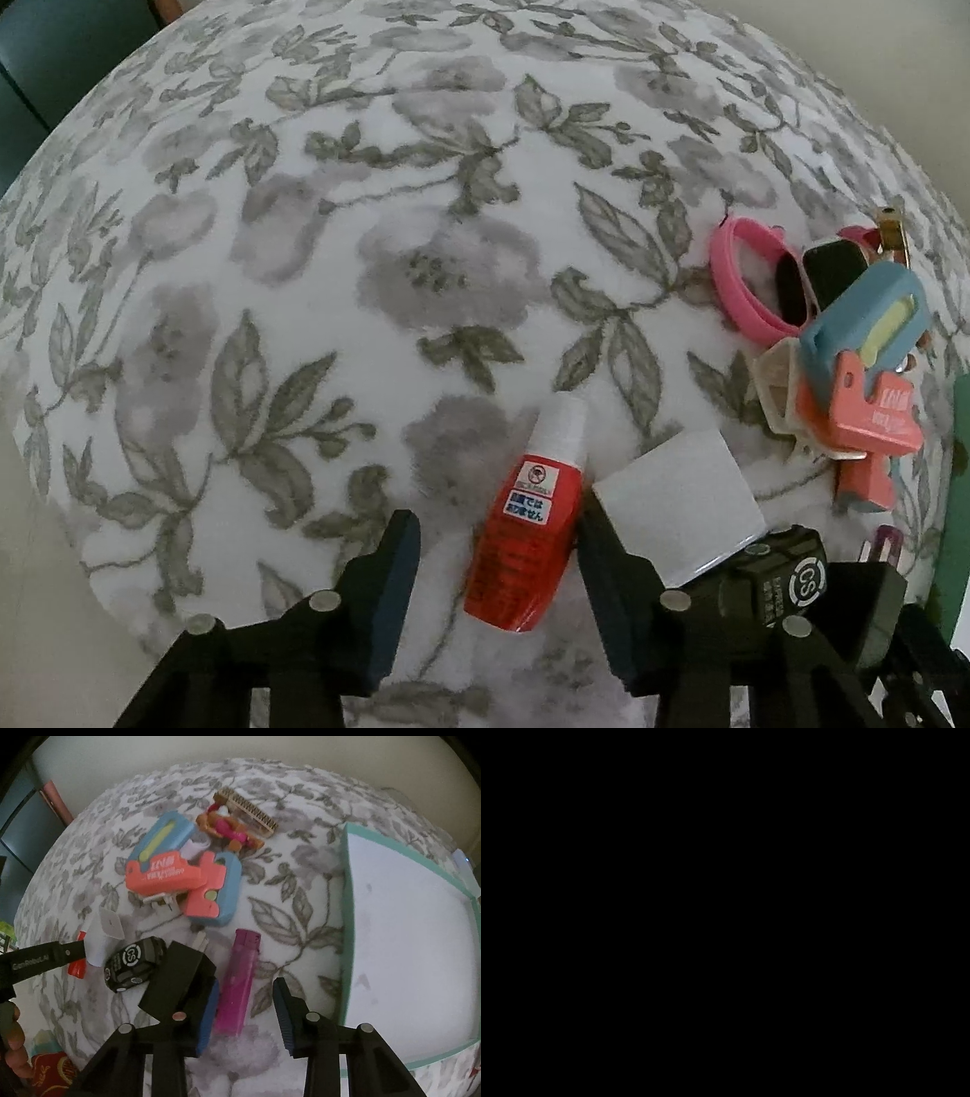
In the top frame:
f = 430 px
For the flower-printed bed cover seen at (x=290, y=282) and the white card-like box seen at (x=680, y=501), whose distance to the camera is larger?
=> The flower-printed bed cover.
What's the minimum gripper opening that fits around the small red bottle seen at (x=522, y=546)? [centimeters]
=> 2.4 centimeters.
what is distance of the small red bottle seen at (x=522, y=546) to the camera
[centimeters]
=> 11.4 centimeters.
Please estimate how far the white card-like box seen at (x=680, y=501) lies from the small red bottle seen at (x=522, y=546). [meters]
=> 0.048 meters.
